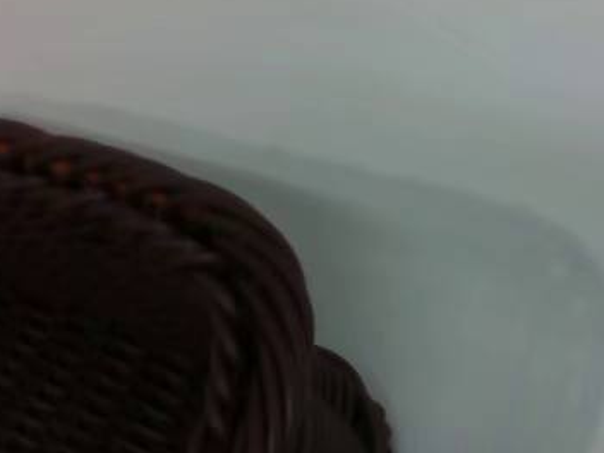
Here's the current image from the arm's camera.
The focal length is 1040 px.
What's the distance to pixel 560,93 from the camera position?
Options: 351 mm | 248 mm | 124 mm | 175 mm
351 mm
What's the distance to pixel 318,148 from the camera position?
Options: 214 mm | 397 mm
397 mm
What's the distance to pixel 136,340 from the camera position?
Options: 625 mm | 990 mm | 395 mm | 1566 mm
395 mm
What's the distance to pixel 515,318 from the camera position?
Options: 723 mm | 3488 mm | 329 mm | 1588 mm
329 mm
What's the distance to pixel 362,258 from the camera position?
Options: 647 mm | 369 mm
369 mm
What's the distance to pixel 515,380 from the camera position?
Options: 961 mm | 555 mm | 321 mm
321 mm
